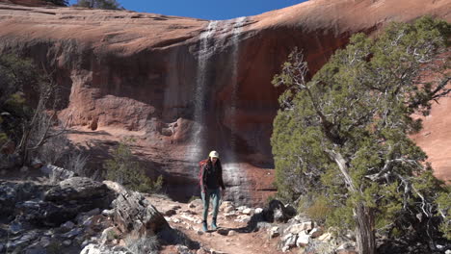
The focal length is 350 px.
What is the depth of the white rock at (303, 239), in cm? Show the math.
Edge pixels: (303, 231), (303, 246)
True span: about 25.4 cm
Apparent span = 246 - 231 = 15 px
Distance = focal length * true span / apparent span = 350 * 25.4 / 15 = 592.7 cm
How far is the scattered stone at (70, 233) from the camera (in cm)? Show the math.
Edge pixels: (62, 237), (82, 228)
True span: about 34.4 cm
Apparent span = sqrt((82 - 62)^2 + (237 - 228)^2) = 22 px
Distance = focal length * true span / apparent span = 350 * 34.4 / 22 = 547.3 cm
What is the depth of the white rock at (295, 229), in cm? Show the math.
Edge pixels: (286, 231), (304, 225)
True span: about 34.3 cm
Apparent span = sqrt((304 - 286)^2 + (231 - 225)^2) = 19 px
Distance = focal length * true span / apparent span = 350 * 34.3 / 19 = 631.8 cm
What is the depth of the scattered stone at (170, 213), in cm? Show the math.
Edge pixels: (163, 214), (175, 210)
True span: about 30.5 cm
Apparent span = sqrt((175 - 163)^2 + (214 - 210)^2) = 13 px
Distance = focal length * true span / apparent span = 350 * 30.5 / 13 = 821.2 cm
